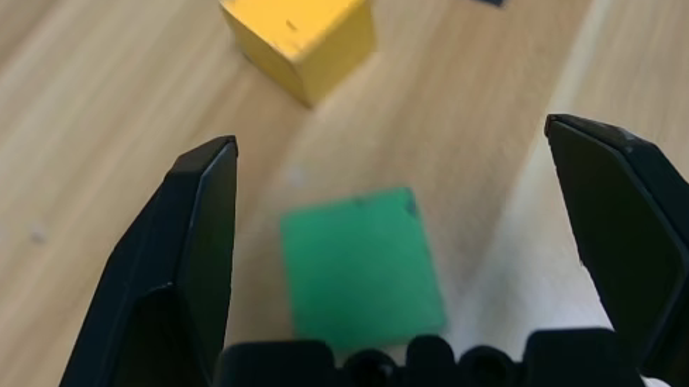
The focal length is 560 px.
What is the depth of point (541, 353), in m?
0.06
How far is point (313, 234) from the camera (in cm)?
16.4
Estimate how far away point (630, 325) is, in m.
0.09
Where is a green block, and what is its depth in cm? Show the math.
Position in the image: (358, 259)
Edge pixels: (288, 289), (430, 258)
Size in the image = √((430 - 288)² + (289 - 258)²) = 145 px
True size ≈ 4.1 cm
Distance from the camera = focal length · true size / size in the image = 560 · 4.1 / 145 = 15.8 cm
